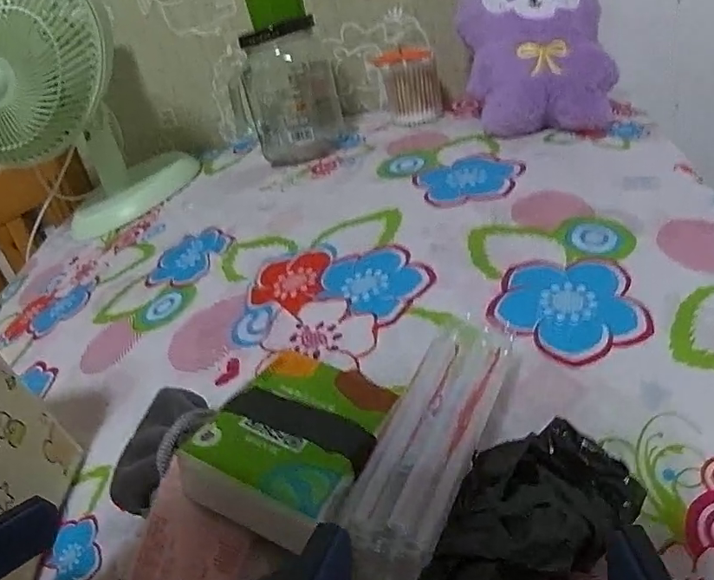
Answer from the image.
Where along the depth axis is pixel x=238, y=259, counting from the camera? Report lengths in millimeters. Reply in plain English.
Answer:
In this image, the depth of pixel x=238, y=259 is roughly 378 mm.
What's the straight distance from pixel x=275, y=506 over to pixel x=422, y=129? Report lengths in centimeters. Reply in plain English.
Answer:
Measured point to point, pixel x=275, y=506 and pixel x=422, y=129 are 43.9 cm apart.
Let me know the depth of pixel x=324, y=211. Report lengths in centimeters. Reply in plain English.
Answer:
Seen from the camera, pixel x=324, y=211 lies at a depth of 40.4 cm.
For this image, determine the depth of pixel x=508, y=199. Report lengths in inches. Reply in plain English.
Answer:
The depth of pixel x=508, y=199 is 13.8 in.
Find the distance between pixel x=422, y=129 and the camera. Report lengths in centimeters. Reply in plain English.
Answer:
The z-distance from the camera to pixel x=422, y=129 is 51.5 cm.
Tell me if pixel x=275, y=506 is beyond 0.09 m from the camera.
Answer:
yes
